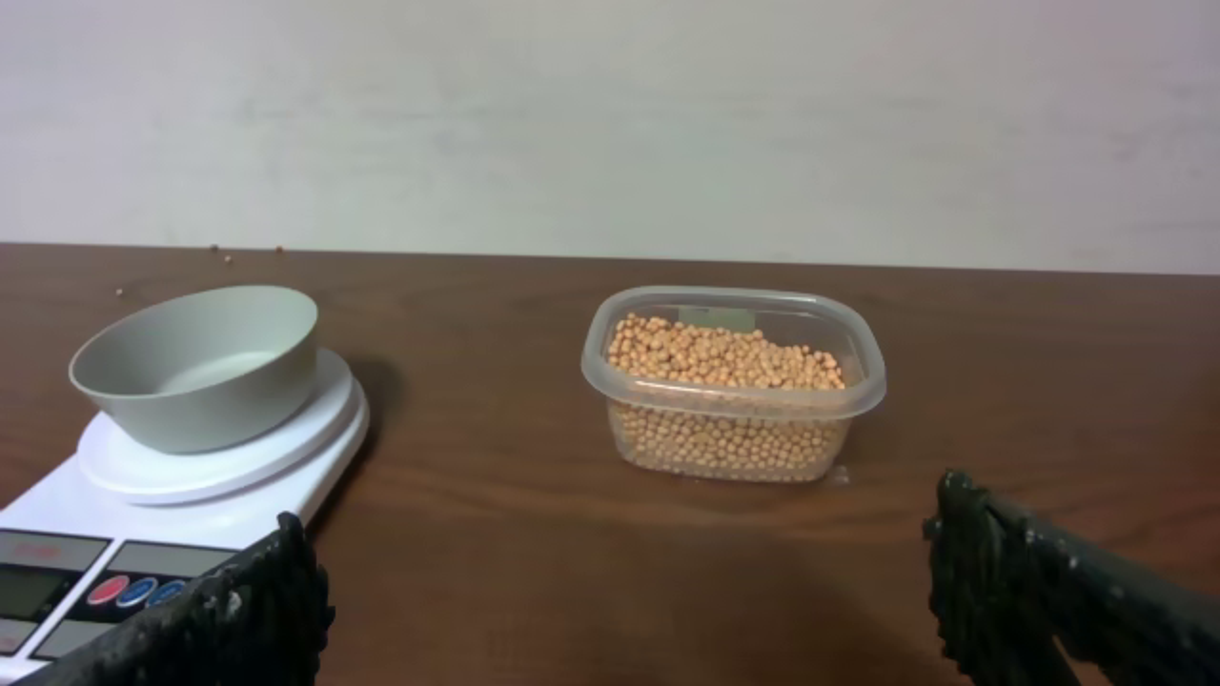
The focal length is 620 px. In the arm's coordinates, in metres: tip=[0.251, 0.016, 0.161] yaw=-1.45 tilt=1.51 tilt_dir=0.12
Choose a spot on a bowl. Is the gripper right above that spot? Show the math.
Bowl: pixel (193, 370)
Where the gripper would land: below the image
Error right in the image ≈ -0.255 m
Error up in the image ≈ 0.257 m
Image right, in the arm's axes = (cos(yaw), sin(yaw)) = (cos(-1.45), sin(-1.45)) = (0.121, -0.993)
Image up, in the arm's axes = (-sin(yaw), cos(yaw)) = (0.993, 0.121)
Move = error right * image right + error up * image up = -0.255 * (0.121, -0.993) + 0.257 * (0.993, 0.121) = (0.224, 0.284) m
Target = tip + move = (0.251, 0.016) + (0.224, 0.284) = (0.475, 0.300) m
Distance to move = sqrt(0.224^2 + 0.284^2) = 0.362 m
Lined up (within 0.02 m)? 0.362 >= 0.02, so no
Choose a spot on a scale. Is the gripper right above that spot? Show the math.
Scale: pixel (138, 515)
Where the gripper would land: below the image
Error right in the image ≈ -0.232 m
Error up in the image ≈ 0.159 m
Image right, in the arm's axes = (cos(yaw), sin(yaw)) = (cos(-1.45), sin(-1.45)) = (0.121, -0.993)
Image up, in the arm's axes = (-sin(yaw), cos(yaw)) = (0.993, 0.121)
Move = error right * image right + error up * image up = -0.232 * (0.121, -0.993) + 0.159 * (0.993, 0.121) = (0.130, 0.250) m
Target = tip + move = (0.251, 0.016) + (0.130, 0.250) = (0.381, 0.266) m
Distance to move = sqrt(0.130^2 + 0.250^2) = 0.282 m
Lined up (within 0.02 m)? 0.282 >= 0.02, so no
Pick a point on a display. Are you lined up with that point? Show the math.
Display: pixel (31, 582)
Where the gripper would land: below the image
Error right in the image ≈ -0.259 m
Error up in the image ≈ 0.124 m
Image right, in the arm's axes = (cos(yaw), sin(yaw)) = (cos(-1.45), sin(-1.45)) = (0.121, -0.993)
Image up, in the arm's axes = (-sin(yaw), cos(yaw)) = (0.993, 0.121)
Move = error right * image right + error up * image up = -0.259 * (0.121, -0.993) + 0.124 * (0.993, 0.121) = (0.092, 0.272) m
Target = tip + move = (0.251, 0.016) + (0.092, 0.272) = (0.343, 0.288) m
Distance to move = sqrt(0.092^2 + 0.272^2) = 0.287 m
Lined up (within 0.02 m)? 0.287 >= 0.02, so no
